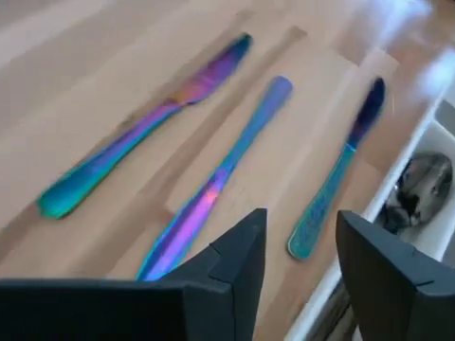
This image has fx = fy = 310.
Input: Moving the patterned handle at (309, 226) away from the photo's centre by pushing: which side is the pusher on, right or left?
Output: left
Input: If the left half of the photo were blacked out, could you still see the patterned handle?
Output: yes
